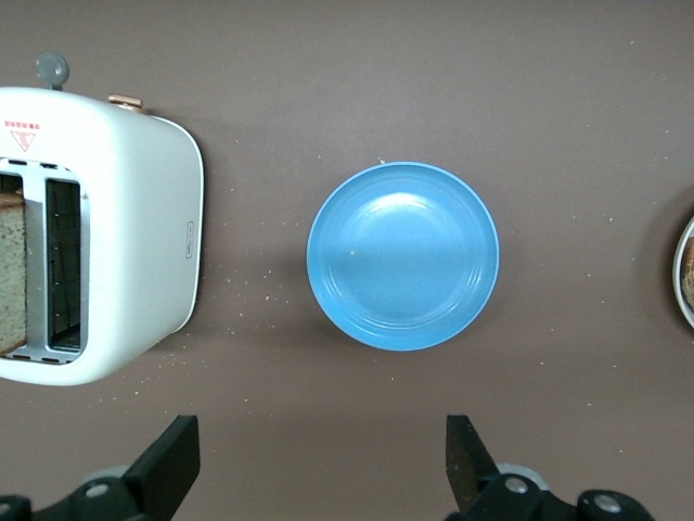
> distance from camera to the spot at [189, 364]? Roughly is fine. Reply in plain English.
The spot at [189, 364] has a depth from the camera of 0.49m.
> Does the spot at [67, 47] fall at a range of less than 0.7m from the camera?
Yes
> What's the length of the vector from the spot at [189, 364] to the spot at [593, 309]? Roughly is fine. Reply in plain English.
The distance separating the spot at [189, 364] and the spot at [593, 309] is roughly 0.46m.
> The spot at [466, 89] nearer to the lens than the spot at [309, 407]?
Yes
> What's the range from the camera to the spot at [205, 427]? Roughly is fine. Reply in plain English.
The spot at [205, 427] is at a depth of 0.50m.
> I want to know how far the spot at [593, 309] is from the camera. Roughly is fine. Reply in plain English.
Judging by eye, the spot at [593, 309] is 0.47m from the camera.
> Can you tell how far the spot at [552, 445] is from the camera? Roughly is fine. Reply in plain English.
In camera coordinates, the spot at [552, 445] has a depth of 0.50m.
